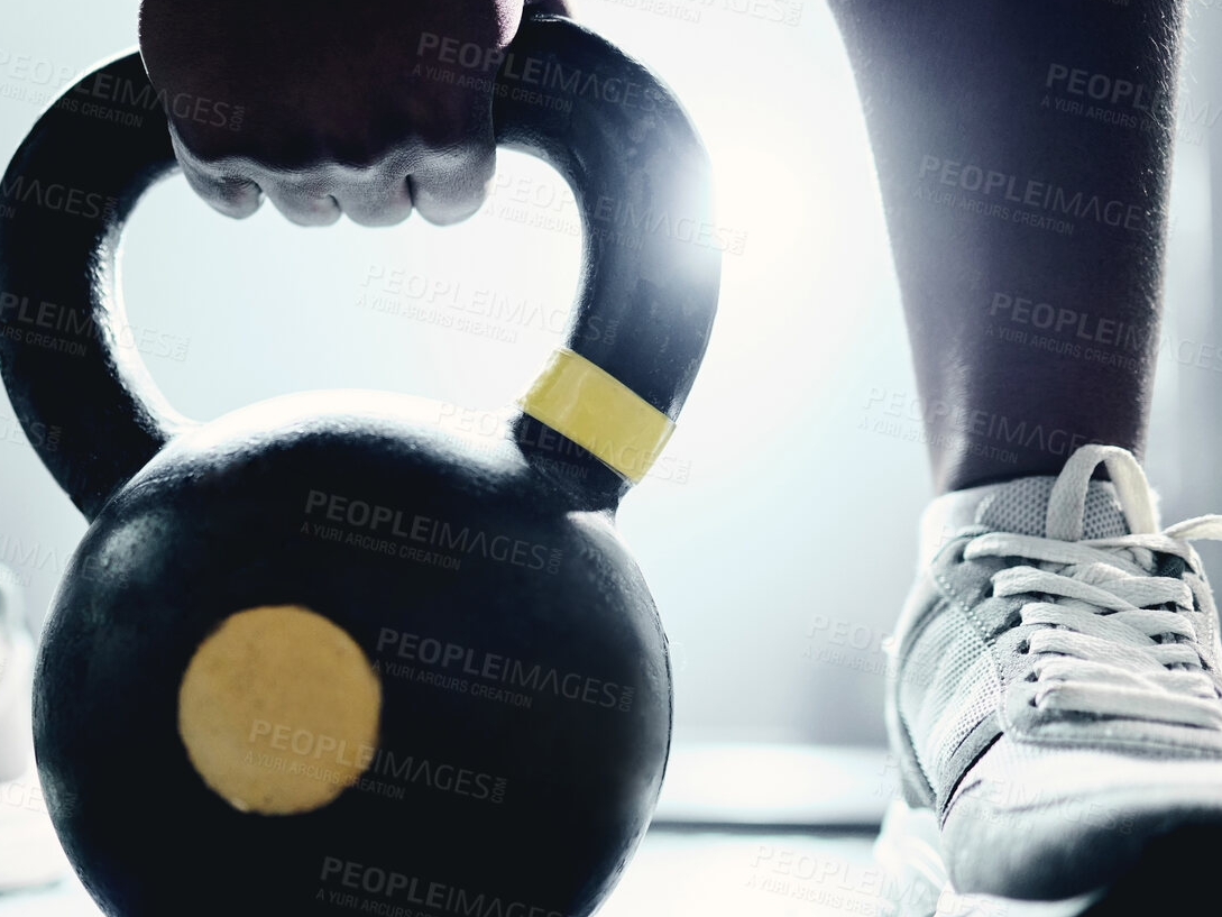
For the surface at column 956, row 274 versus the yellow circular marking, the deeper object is the surface at column 956, row 274.
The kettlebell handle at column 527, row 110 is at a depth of 485 mm.
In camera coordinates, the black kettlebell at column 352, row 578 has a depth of 441 mm.
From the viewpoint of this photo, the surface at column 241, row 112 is 480 mm away.
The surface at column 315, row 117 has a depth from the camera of 478 mm.
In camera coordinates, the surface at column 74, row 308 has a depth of 519 mm.
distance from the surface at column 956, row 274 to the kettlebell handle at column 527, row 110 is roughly 179 mm
